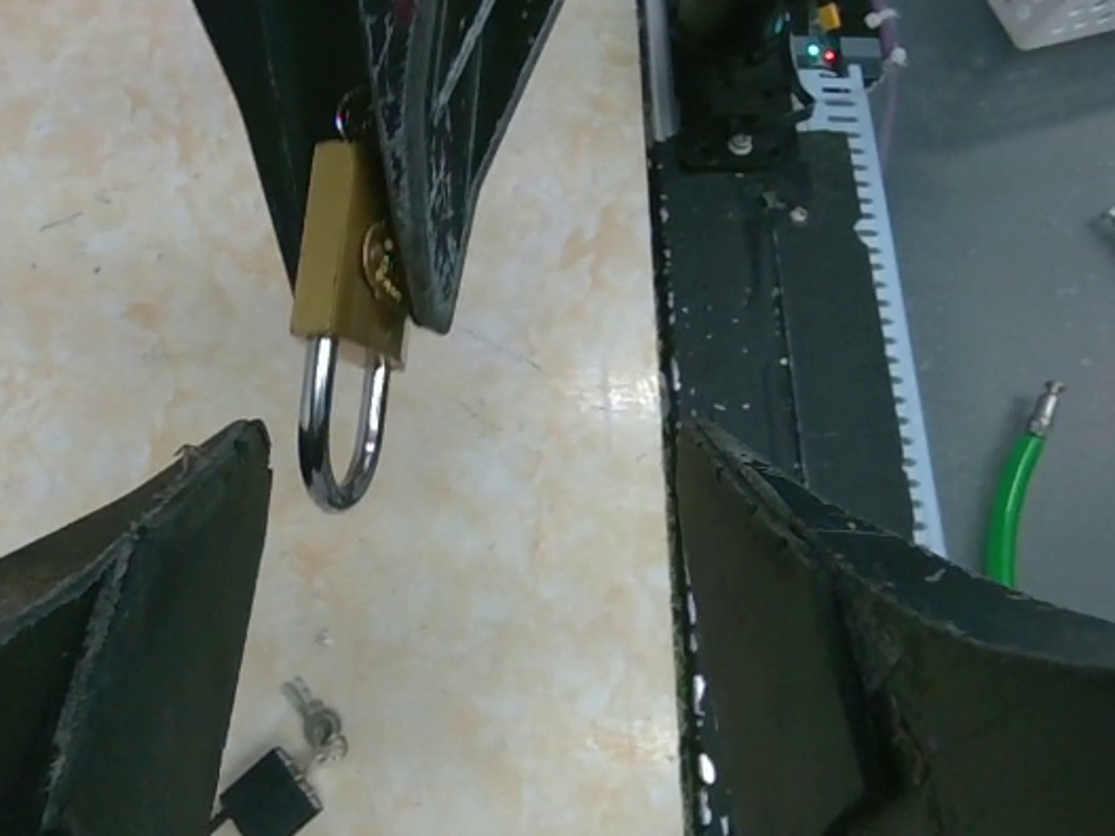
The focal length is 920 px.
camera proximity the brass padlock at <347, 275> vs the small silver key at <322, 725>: The brass padlock
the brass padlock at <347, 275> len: 0.060 metres
